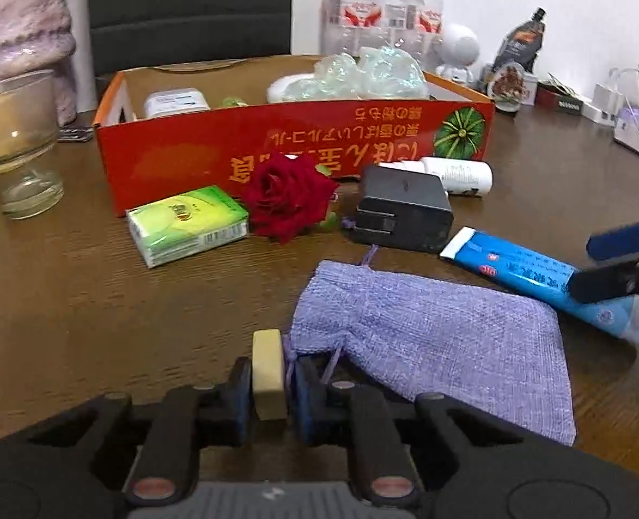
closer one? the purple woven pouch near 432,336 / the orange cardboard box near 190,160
The purple woven pouch.
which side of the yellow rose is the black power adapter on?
right side, but the rose is red
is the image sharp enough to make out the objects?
Yes, the main objects are clear, though the image is a bit soft and fine print is hard to read.
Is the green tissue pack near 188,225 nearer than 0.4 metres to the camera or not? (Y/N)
Y.
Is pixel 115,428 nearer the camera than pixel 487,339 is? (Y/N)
Y.
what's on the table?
A drawstring pouch, a rose, a black adapter, a blue tube, a small green pack, a big open carton, bottles, a glass and some background clutter.
